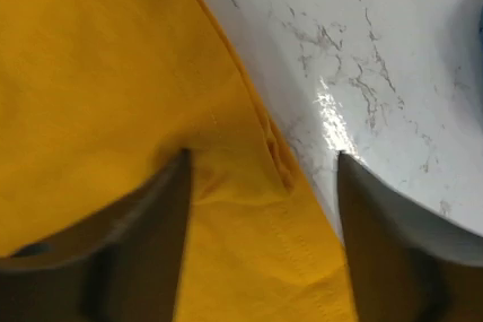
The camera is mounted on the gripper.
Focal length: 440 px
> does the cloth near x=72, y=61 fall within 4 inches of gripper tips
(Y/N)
Y
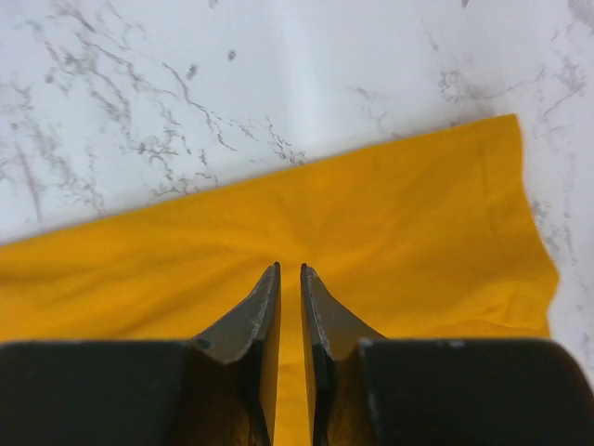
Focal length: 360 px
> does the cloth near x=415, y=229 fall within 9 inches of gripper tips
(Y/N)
Y
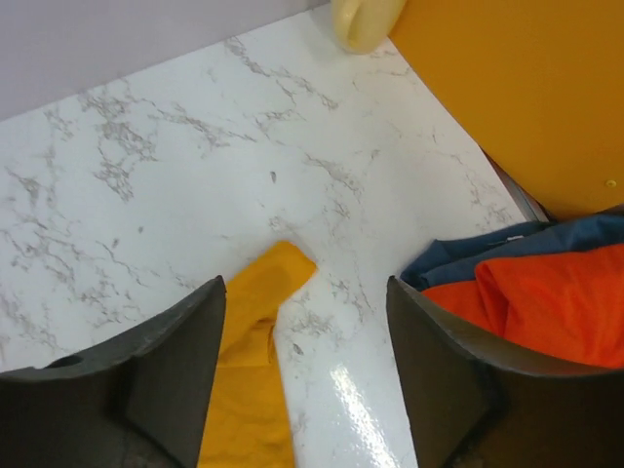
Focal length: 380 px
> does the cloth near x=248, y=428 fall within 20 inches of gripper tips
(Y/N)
Y
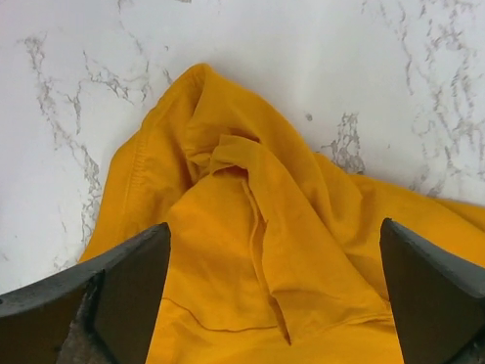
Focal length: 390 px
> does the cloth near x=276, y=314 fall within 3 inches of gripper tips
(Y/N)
N
